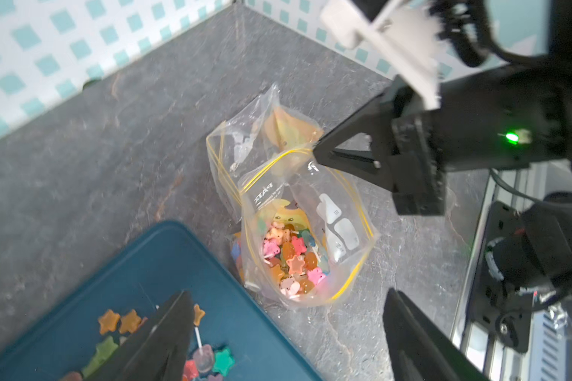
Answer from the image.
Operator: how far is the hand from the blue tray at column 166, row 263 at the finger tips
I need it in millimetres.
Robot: 292 mm
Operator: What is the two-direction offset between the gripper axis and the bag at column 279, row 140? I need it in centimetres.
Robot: left 1.2 cm, down 8.3 cm
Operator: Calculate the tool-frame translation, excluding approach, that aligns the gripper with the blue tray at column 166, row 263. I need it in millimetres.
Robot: left 157 mm, down 171 mm
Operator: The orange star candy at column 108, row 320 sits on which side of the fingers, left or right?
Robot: left
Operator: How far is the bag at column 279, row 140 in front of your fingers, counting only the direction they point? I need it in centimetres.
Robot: 36.3 cm
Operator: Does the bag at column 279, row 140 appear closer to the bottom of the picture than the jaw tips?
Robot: no
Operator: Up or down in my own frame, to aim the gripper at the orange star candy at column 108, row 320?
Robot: down
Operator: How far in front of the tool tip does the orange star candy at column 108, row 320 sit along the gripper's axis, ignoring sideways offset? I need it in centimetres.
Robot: 12.0 cm
